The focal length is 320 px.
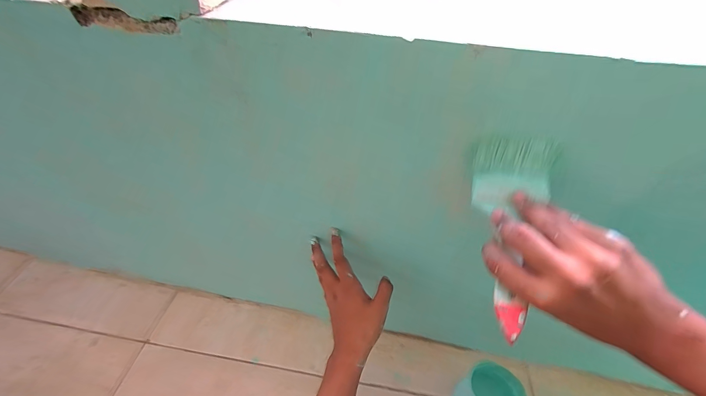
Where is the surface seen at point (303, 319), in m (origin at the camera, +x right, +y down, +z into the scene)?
(-0.108, 0.267, 0.697)

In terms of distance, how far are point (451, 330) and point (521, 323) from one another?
1.519 ft

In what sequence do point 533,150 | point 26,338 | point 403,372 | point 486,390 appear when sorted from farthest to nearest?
point 26,338, point 403,372, point 486,390, point 533,150

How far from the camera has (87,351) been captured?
653 millimetres

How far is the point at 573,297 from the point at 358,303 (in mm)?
264

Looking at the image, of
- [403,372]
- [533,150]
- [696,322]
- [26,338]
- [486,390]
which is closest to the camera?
[696,322]

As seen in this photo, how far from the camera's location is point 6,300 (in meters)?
0.734

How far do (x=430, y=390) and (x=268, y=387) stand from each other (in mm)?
318

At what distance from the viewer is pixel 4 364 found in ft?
2.106

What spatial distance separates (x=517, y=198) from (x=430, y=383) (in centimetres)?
49.7

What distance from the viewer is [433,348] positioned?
0.660 m

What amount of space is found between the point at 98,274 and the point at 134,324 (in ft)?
0.552

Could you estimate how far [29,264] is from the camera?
80.3 centimetres

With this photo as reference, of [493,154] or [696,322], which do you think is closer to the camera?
[696,322]

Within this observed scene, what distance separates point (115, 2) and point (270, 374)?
0.640 metres

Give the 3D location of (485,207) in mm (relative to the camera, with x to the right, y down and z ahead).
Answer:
(128, 9, 308)

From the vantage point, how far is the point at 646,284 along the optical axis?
0.225 metres

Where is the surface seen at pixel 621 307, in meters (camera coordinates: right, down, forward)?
(0.189, 0.078, 0.225)

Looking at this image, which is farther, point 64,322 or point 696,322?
point 64,322

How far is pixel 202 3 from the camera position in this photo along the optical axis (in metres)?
0.290

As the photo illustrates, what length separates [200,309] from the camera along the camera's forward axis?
0.701 m

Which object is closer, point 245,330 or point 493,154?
point 493,154

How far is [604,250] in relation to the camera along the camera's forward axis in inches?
8.83
